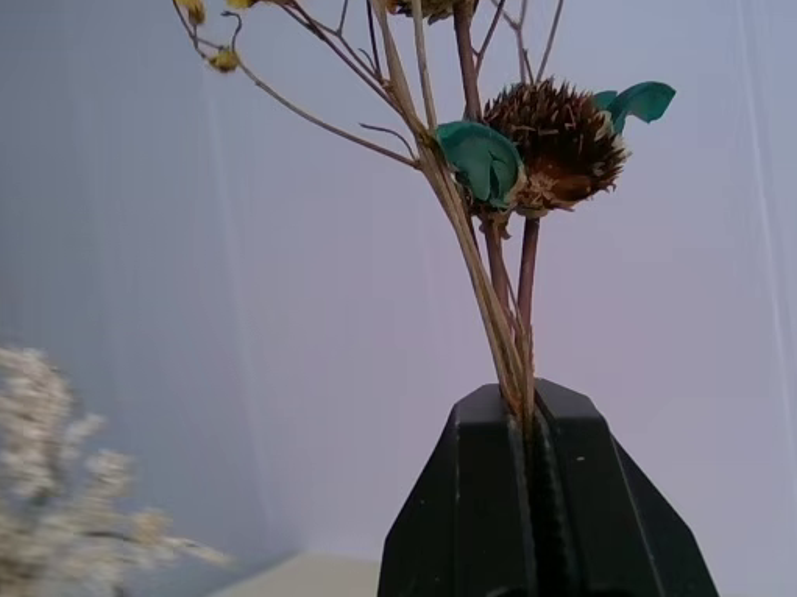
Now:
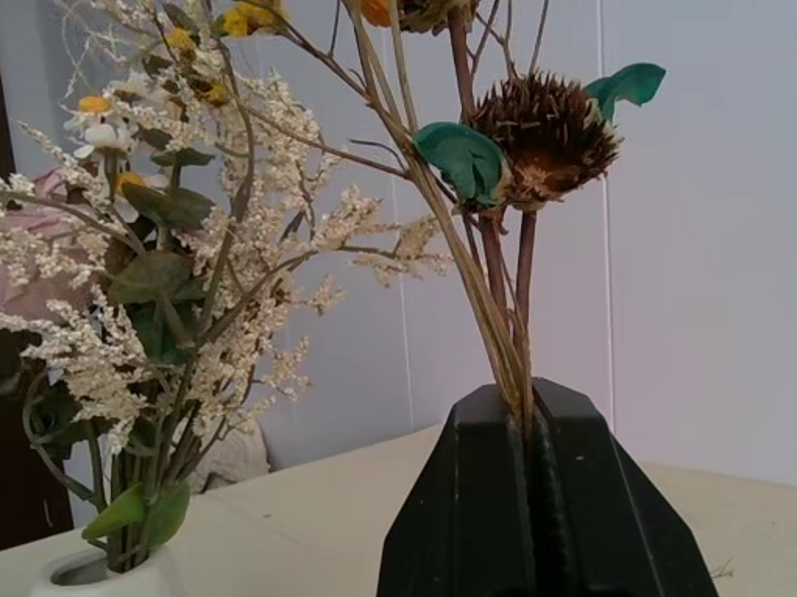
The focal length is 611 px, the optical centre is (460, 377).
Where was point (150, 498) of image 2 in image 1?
out of view
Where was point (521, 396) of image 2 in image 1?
on the gripper
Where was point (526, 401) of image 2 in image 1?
on the gripper
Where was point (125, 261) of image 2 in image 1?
out of view
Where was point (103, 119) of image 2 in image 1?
out of view
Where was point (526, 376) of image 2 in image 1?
on the gripper
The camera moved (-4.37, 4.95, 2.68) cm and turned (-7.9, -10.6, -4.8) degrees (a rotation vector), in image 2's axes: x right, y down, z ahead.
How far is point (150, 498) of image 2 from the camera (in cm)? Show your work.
In image 1: out of view, so can't triangulate
Depth by eye ~ 19.6 cm
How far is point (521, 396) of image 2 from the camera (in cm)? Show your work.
In image 1: it moves with the camera, so can't triangulate
Depth by eye ~ 8.8 cm
